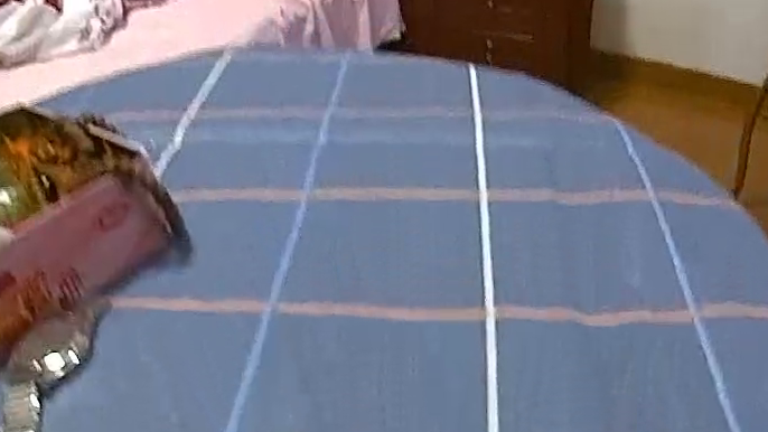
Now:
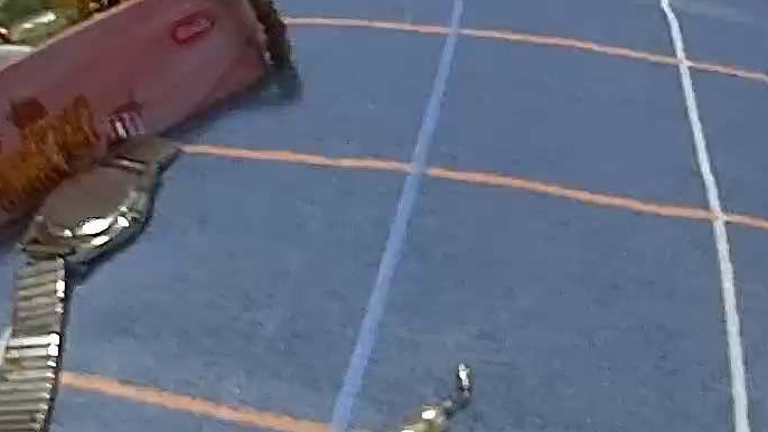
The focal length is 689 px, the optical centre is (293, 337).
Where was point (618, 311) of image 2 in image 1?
[405, 387]
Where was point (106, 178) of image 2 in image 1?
[59, 326]
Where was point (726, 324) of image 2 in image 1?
[487, 386]
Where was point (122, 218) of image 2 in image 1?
[71, 352]
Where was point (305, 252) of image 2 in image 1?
[195, 369]
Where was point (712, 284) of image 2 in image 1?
[479, 361]
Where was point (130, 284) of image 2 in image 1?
[80, 396]
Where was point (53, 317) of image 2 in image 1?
[30, 420]
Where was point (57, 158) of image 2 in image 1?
[24, 312]
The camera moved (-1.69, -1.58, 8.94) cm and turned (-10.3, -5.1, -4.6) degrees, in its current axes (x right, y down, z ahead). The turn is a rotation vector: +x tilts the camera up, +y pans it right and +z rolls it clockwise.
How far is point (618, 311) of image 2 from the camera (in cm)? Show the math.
In image 1: (405, 387)
Lens distortion: too large to triangulate
Depth by eye ≈ 15.7 cm
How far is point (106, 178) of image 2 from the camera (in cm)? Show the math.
In image 1: (59, 326)
Lens distortion: too large to triangulate
Depth by eye ≈ 19.8 cm
